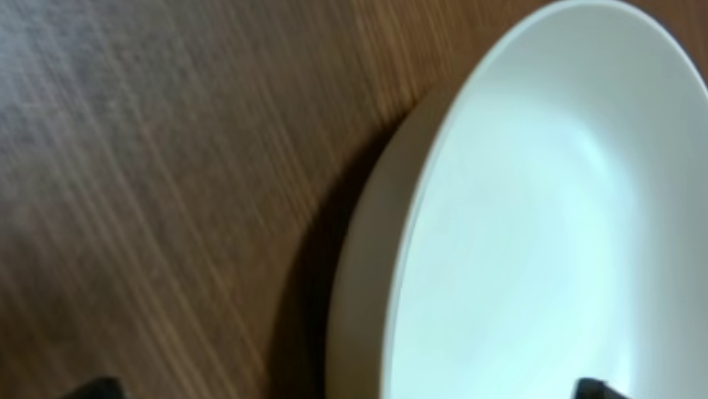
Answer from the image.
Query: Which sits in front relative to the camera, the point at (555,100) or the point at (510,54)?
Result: point at (510,54)
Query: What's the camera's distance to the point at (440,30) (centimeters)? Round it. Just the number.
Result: 19
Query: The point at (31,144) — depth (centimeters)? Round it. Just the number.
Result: 11
